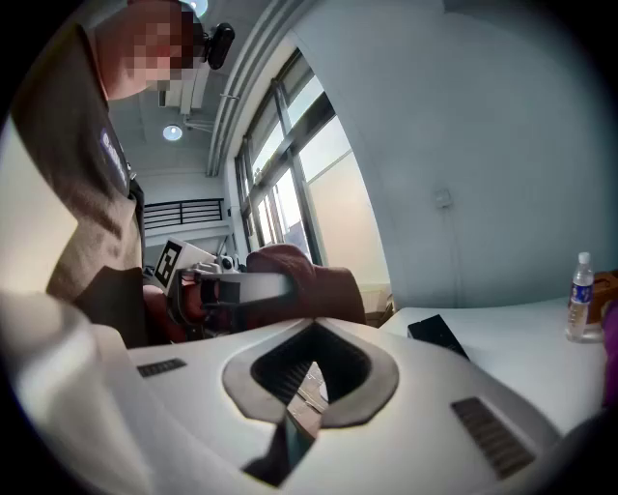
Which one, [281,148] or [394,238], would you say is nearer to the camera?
[394,238]

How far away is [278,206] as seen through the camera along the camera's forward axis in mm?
2138

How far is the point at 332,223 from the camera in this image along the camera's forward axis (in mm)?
1435

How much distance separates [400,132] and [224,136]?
4044 mm

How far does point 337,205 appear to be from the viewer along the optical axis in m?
1.355

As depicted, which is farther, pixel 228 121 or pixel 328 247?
pixel 228 121

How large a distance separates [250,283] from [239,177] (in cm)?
413.6

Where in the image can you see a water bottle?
(580, 298)

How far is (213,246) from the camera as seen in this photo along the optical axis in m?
3.826

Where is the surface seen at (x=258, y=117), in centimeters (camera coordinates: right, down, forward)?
(-114.0, -282.0, 247.7)

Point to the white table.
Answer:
[521, 338]

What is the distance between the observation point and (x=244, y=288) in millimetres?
126

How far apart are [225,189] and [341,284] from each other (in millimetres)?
4554

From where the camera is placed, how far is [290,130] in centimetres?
149.8

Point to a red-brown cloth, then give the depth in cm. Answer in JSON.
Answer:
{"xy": [314, 279], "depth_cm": 13.5}

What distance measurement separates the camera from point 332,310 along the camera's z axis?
13.2 cm

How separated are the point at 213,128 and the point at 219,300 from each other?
4.221 meters

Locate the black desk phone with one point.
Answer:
(439,334)

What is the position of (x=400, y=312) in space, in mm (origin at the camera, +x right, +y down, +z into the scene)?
(448, 331, 624)

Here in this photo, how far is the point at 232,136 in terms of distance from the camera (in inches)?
109.20
